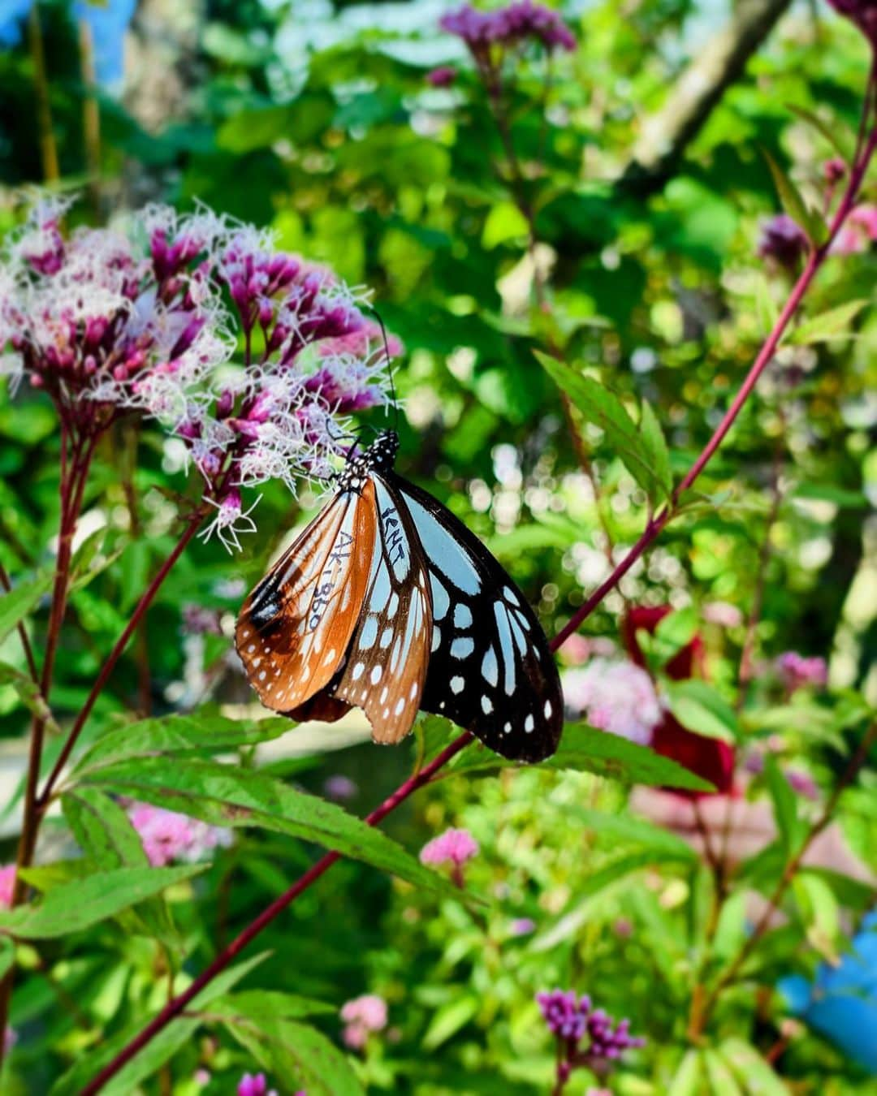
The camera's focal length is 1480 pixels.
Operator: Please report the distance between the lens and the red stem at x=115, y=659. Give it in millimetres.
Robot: Approx. 240mm.
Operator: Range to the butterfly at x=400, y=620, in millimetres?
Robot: Approx. 256mm.
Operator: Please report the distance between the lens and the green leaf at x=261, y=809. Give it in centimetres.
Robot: Approx. 23.9cm.
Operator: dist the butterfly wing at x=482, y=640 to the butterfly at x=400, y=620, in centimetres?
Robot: Approx. 1.7cm.
